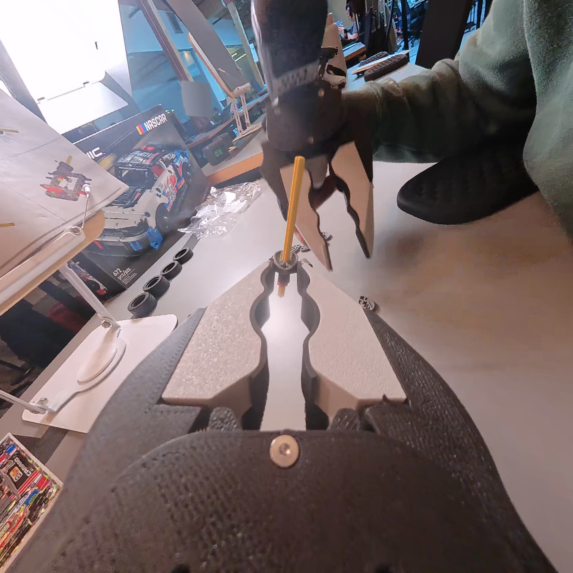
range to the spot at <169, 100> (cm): 389.9
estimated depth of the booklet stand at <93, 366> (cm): 35.1
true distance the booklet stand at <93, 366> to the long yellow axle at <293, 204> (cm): 39.8
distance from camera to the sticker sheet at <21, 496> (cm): 25.1
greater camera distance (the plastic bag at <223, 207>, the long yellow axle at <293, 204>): plastic bag
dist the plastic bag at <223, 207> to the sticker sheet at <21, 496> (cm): 56.3
